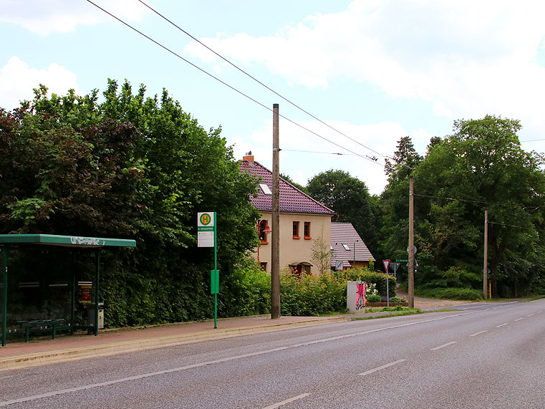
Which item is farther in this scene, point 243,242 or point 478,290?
point 478,290

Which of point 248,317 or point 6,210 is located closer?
point 6,210

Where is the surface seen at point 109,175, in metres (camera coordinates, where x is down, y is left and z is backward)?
(-0.73, 4.15, -16.09)

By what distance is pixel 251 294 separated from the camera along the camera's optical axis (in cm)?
2520

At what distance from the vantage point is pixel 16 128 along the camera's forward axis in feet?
51.2

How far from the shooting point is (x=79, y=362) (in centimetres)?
1177

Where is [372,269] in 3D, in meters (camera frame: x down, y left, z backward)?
(6.26, -9.61, -61.70)

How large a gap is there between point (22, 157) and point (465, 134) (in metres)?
54.2

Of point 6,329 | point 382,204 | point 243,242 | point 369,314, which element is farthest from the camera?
point 382,204

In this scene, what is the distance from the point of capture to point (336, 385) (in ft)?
30.4

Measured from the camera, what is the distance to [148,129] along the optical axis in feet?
62.4

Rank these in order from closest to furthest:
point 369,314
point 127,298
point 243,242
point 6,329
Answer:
point 6,329 → point 127,298 → point 243,242 → point 369,314

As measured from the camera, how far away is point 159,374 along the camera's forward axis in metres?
10.2

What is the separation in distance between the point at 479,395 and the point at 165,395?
426 cm

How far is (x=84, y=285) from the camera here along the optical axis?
1656 centimetres

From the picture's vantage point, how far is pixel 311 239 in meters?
47.6

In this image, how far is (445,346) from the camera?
15512 mm

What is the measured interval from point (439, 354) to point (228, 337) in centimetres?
622

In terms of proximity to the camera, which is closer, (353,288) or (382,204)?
(353,288)

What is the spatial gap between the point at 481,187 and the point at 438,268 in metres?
8.92

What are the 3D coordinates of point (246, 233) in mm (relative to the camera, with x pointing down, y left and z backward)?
(1037, 961, -23063)

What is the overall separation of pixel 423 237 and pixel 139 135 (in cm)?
5065

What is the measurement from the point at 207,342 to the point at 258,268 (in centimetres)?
1216
